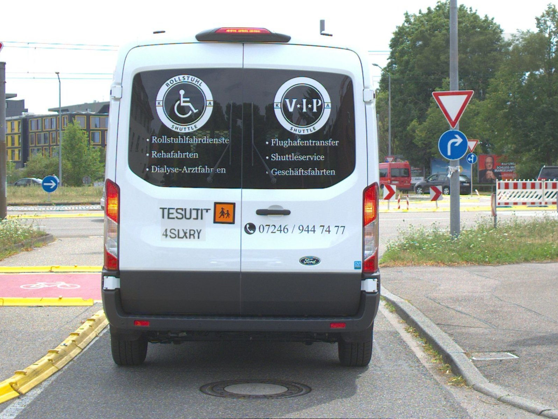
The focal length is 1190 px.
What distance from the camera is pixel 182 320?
7965 millimetres

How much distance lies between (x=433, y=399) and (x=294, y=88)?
229 centimetres

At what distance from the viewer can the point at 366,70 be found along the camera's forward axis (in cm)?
808

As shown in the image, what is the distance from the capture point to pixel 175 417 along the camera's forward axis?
7464 mm

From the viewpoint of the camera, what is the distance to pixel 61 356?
9.32 meters

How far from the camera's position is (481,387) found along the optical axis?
8.58m

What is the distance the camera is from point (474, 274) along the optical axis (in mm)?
17647

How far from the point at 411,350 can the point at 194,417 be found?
3.27 metres

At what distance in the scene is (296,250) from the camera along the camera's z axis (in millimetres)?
7951

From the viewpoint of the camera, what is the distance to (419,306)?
1306 cm

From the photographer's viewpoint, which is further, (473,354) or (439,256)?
(439,256)

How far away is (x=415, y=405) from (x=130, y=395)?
6.39 ft

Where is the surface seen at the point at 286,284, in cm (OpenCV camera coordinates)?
(5, 49, 792)

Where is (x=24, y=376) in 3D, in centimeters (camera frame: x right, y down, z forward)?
(-178, 116, 839)

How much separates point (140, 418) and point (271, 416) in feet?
2.69

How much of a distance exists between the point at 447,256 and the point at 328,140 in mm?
12338

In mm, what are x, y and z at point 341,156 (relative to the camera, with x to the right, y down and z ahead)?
(439, -363, 8335)

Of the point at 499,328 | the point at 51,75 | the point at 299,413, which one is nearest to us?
the point at 299,413

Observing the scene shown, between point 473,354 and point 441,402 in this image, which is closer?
point 441,402

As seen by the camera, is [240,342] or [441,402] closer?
[441,402]

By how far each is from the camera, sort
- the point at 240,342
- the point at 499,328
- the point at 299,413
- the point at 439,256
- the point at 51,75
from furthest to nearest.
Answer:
the point at 439,256 → the point at 51,75 → the point at 499,328 → the point at 240,342 → the point at 299,413

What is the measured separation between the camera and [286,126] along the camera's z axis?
8.04 metres

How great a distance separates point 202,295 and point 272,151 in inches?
42.7
